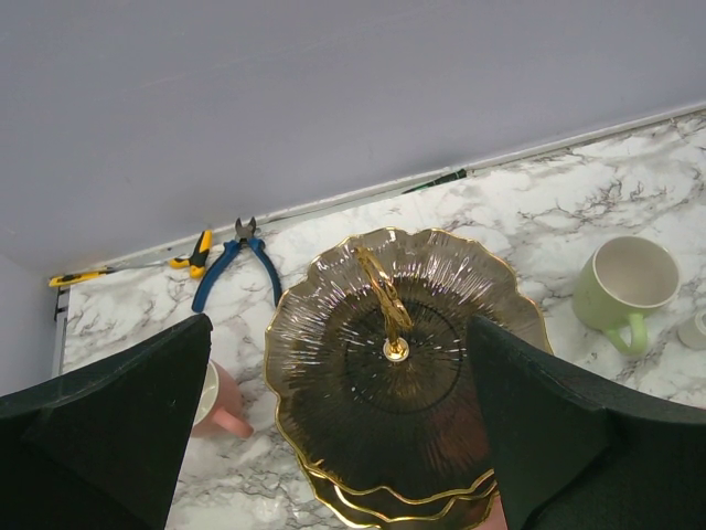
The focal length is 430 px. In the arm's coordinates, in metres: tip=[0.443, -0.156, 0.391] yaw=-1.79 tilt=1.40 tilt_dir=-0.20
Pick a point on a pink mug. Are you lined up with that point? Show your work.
Pink mug: at (218, 411)
Going straight down, the gripper lands at: (366, 406)
Gap right in the picture ~ -0.159 m
Gap up in the picture ~ 0.032 m
Picture right, in the arm's axes = (cos(yaw), sin(yaw)) = (cos(-1.79), sin(-1.79)) = (-0.217, -0.976)
Picture up, in the arm's axes = (-sin(yaw), cos(yaw)) = (0.976, -0.217)
Move = gap right * picture right + gap up * picture up = -0.159 * (-0.217, -0.976) + 0.032 * (0.976, -0.217) = (0.066, 0.148) m
Target = tip + move = (0.443, -0.156) + (0.066, 0.148) = (0.509, -0.008) m
Length of the move = sqrt(0.066**2 + 0.148**2) = 0.162 m
Lined up (within 0.02 m)? 0.162 >= 0.02, so no
